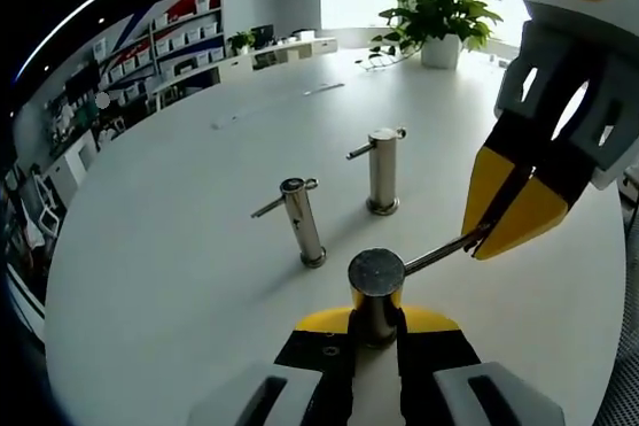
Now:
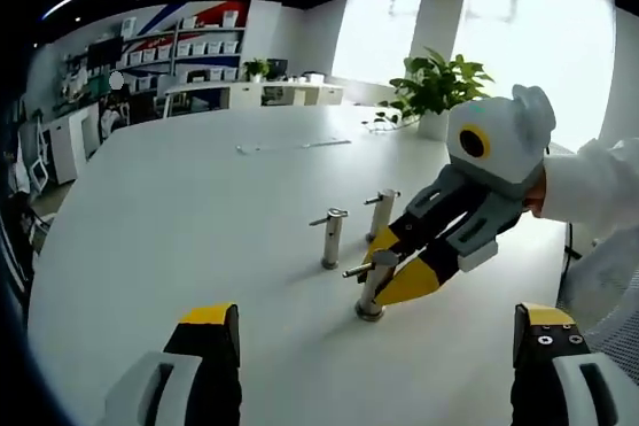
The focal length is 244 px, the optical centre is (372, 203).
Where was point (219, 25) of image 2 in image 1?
[193, 13]
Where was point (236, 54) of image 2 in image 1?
[219, 34]
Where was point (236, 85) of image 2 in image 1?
[224, 62]
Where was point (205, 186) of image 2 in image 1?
[172, 179]
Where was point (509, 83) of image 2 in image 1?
[510, 7]
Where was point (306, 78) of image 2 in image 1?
[296, 37]
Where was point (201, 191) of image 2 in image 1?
[167, 186]
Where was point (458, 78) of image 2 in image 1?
[456, 0]
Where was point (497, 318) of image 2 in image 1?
[565, 306]
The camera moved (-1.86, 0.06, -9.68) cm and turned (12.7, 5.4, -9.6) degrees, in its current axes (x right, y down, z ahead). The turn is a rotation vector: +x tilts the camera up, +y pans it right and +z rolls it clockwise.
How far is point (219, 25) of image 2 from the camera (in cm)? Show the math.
Same point in image 1: (193, 13)
Lens distortion: too large to triangulate
Depth ≈ 321.6 cm
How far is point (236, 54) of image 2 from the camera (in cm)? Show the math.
Same point in image 1: (219, 34)
Lens distortion: too large to triangulate
Depth ≈ 374.6 cm
